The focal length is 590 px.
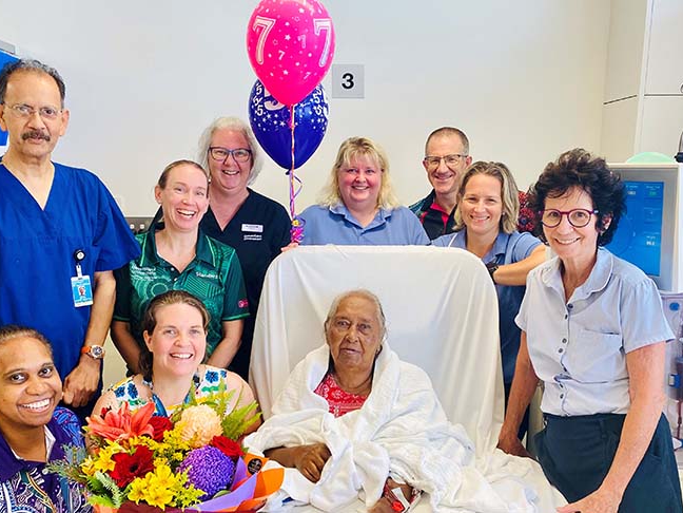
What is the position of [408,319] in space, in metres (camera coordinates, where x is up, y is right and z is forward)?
(-0.21, 0.23, 1.99)

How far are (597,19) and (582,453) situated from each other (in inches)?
104

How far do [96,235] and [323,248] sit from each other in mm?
722

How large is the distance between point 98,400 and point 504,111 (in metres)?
2.65

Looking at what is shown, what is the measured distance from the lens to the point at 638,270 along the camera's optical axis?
153cm

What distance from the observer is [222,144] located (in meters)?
2.23

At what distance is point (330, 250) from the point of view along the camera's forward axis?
2.00 metres

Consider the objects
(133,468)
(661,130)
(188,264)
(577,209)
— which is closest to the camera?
(133,468)

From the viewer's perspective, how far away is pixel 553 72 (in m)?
3.36

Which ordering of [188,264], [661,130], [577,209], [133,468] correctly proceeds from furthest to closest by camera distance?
[661,130]
[188,264]
[577,209]
[133,468]

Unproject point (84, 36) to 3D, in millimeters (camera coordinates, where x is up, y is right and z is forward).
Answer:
(1225, -1430, 3292)

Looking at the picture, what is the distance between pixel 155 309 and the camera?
1684 millimetres

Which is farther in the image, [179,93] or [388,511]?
[179,93]

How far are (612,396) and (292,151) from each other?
1.39 m

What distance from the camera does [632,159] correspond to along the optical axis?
181 centimetres

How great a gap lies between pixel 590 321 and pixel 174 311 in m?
1.12

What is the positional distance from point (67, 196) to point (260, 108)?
34.6 inches

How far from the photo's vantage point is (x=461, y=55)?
3.34 m

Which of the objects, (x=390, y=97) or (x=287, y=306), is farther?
(x=390, y=97)

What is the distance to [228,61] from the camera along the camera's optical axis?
3323 millimetres

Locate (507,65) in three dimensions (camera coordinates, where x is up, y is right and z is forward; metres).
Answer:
(1.08, 0.94, 3.35)

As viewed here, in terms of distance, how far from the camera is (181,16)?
130 inches
